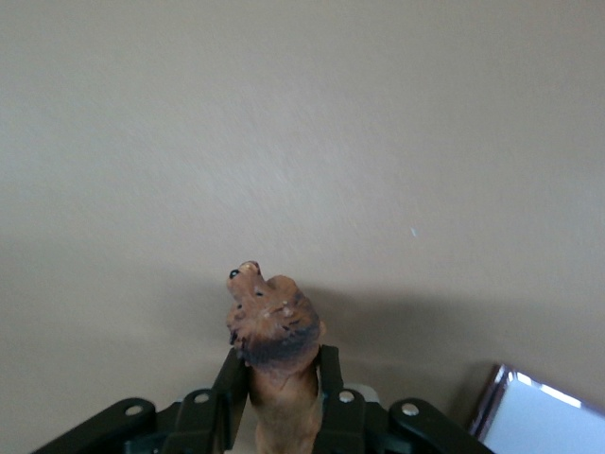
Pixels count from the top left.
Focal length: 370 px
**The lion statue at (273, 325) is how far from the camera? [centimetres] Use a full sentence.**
The range from the camera to the lion statue at (273, 325) is 13.4cm.

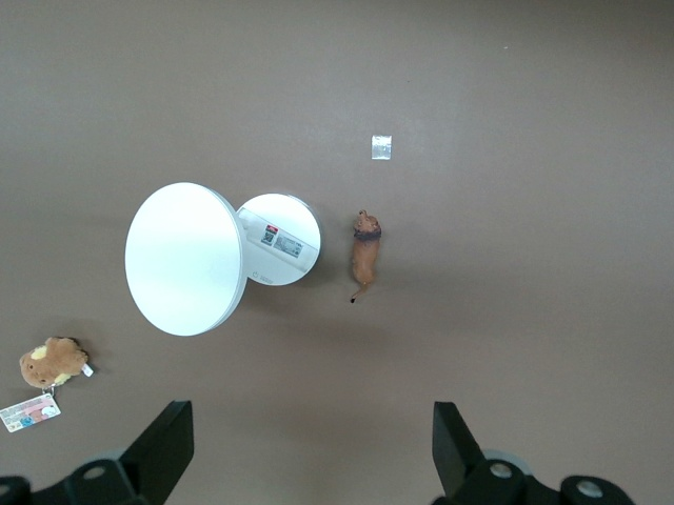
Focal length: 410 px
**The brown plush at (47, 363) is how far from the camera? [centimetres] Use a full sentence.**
The range from the camera to the brown plush at (47, 363) is 55.1cm.

